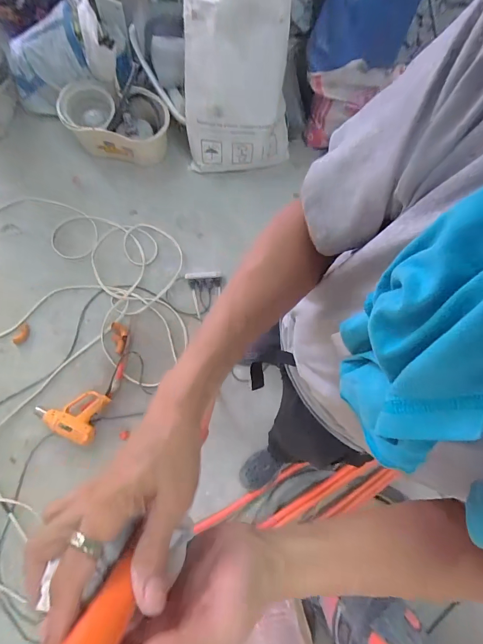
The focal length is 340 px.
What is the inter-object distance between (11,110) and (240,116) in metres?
1.20

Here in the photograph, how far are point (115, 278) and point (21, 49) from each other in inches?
43.25

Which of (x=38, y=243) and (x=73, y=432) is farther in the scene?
(x=38, y=243)

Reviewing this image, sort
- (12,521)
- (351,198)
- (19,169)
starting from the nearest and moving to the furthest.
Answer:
1. (351,198)
2. (12,521)
3. (19,169)

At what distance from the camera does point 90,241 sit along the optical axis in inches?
60.55

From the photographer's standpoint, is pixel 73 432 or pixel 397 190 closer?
pixel 397 190

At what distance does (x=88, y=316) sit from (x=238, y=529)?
4.633 ft

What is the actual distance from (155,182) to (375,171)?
5.249 ft

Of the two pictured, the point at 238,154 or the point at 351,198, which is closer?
the point at 351,198

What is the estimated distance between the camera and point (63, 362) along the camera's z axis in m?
1.45

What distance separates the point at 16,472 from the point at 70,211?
1166 millimetres

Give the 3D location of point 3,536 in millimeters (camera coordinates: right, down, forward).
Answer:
(-916, 825, 1295)

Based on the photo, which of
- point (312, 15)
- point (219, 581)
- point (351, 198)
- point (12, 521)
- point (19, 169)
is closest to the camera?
point (219, 581)

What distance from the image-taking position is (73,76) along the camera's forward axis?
1.49m

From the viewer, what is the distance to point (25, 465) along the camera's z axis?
136.2cm

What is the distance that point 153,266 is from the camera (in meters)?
1.54

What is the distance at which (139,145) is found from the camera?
1508 millimetres

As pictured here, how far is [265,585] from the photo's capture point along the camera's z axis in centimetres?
23.3

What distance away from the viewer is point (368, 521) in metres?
0.30

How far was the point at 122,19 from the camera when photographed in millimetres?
1422

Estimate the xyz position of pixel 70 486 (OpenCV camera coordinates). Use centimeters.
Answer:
(-69.3, 66.3, 136.1)

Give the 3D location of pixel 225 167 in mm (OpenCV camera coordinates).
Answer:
(-80, -753, 1642)

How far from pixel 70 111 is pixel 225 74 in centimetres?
69.5
